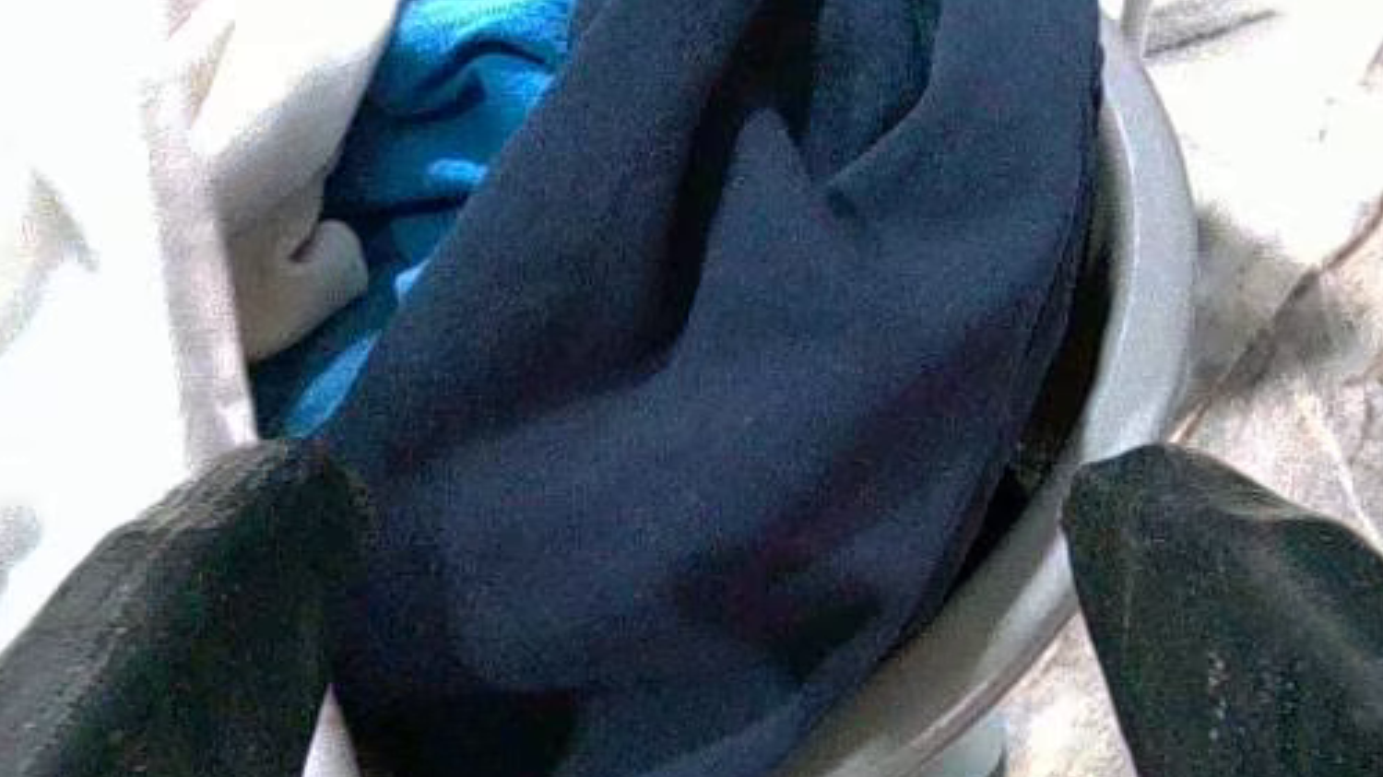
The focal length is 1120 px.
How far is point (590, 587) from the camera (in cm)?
14.0
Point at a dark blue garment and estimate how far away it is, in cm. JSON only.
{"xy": [477, 45], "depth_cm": 17.1}
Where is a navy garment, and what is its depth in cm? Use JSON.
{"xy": [681, 427], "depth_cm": 14.5}
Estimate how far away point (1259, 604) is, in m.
0.07
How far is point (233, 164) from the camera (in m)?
0.15
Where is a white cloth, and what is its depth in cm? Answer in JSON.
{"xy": [84, 59], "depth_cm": 14.3}
